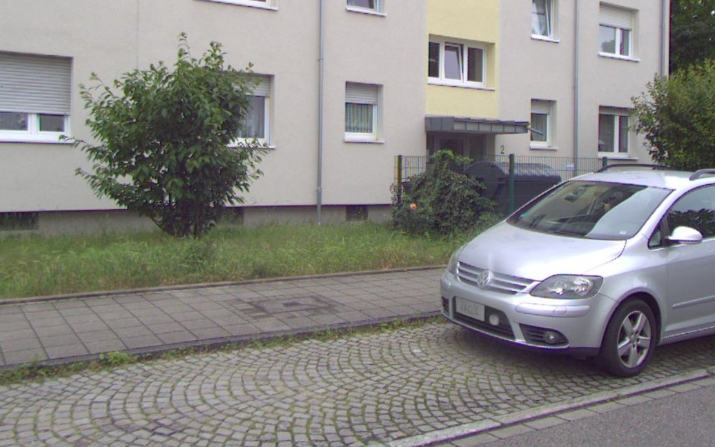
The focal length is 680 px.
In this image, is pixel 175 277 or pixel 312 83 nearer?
pixel 175 277

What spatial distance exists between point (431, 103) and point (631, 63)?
7625 mm

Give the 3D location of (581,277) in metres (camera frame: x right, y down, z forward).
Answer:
(1.75, 0.40, 5.51)

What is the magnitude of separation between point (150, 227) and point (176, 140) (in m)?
2.26

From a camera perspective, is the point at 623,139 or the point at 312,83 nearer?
the point at 312,83

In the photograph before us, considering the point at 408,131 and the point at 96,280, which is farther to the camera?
the point at 408,131

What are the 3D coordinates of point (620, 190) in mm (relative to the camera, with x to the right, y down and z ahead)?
(2749, -340, 7306)

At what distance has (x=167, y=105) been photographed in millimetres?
8769

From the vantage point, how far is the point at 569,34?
18425 mm

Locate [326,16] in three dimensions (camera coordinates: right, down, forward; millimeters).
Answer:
(-648, -4233, 14200)

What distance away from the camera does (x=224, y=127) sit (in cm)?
980

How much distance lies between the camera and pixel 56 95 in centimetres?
1154

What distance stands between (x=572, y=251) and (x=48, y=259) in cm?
541

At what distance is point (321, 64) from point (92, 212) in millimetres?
5527

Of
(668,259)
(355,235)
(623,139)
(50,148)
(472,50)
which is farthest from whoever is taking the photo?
(623,139)

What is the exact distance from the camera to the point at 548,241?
578 cm

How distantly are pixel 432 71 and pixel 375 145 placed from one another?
2658 mm

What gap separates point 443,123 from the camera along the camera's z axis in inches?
629

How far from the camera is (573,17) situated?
18435 mm

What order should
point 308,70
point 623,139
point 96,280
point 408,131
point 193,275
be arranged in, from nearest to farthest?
point 96,280, point 193,275, point 308,70, point 408,131, point 623,139

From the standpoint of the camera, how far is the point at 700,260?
6097mm

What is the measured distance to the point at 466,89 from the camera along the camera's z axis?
1656 cm

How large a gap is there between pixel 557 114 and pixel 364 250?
35.7 feet
